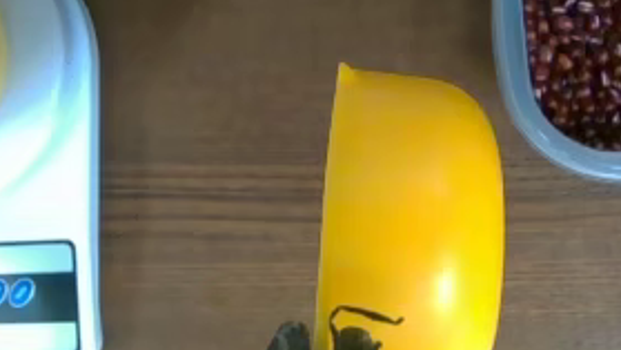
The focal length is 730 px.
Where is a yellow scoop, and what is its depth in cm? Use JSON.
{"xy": [412, 212], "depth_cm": 11.1}
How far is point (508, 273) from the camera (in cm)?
33.4
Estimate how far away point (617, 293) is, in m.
0.325
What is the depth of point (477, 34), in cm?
35.6
